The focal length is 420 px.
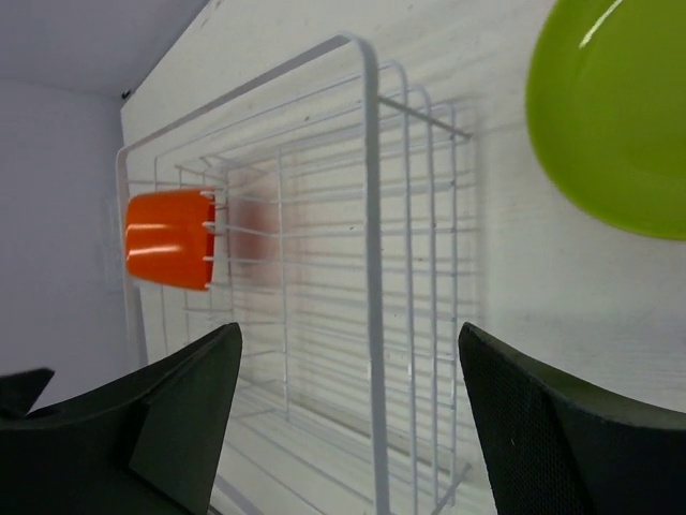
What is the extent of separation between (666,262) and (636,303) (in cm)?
2.5

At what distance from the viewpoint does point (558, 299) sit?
24.6 cm

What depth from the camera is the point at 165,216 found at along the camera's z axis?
39.8 centimetres

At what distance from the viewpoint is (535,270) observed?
10.01 inches

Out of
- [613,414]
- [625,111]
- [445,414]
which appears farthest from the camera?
[445,414]

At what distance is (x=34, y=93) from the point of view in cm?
75.0

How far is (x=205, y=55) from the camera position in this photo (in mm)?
545

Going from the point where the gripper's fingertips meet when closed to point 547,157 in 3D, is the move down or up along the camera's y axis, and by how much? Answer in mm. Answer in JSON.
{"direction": "up", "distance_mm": 74}

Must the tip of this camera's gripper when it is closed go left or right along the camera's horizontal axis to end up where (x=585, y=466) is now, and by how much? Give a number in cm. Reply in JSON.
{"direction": "right", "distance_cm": 3.8}

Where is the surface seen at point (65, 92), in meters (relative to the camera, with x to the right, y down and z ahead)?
(-0.537, -0.322, 0.782)

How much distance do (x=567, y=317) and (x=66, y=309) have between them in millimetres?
834

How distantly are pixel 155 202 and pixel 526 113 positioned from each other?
333mm

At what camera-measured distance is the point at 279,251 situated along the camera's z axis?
0.454 meters

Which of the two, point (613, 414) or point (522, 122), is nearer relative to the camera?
point (613, 414)

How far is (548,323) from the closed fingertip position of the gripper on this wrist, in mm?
158

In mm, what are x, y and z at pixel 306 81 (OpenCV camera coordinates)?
(-43, -174, 399)

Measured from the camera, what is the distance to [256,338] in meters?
0.503

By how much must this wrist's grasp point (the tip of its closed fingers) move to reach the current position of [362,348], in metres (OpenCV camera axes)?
(0.011, 0.056, 0.222)

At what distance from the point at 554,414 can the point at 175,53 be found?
700mm

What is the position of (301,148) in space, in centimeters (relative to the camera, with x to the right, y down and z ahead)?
(-4.9, -11.3, 41.1)

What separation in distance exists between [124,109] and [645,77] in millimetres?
862

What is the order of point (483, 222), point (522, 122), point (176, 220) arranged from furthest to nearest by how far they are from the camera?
1. point (176, 220)
2. point (483, 222)
3. point (522, 122)

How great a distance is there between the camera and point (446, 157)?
29.4 centimetres

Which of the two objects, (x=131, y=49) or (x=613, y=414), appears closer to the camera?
(x=613, y=414)

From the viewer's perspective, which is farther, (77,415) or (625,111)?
(625,111)

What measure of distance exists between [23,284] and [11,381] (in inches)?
14.42

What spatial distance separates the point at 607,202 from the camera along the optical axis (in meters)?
0.201
